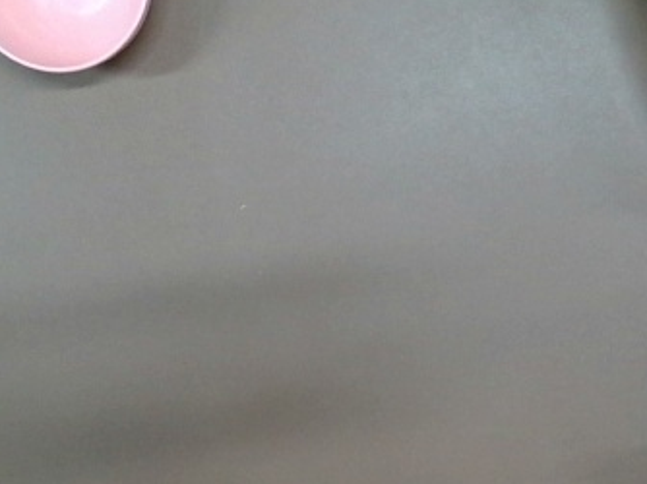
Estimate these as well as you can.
In this picture, how far from the camera is the spot at pixel (492,450)? I need it in millimetres.
It's 616 mm away.

What's the depth of the spot at pixel (6,289) in this frame? I need it in millimetres.
Maybe 632 mm.

what's the real distance the spot at pixel (202,455) to the spot at pixel (341,217)
I need it in millimetres.
That's roughly 237 mm.

What's the z-distance of the spot at pixel (202,455) from the camera? I need it in millimetres.
636 mm or so.

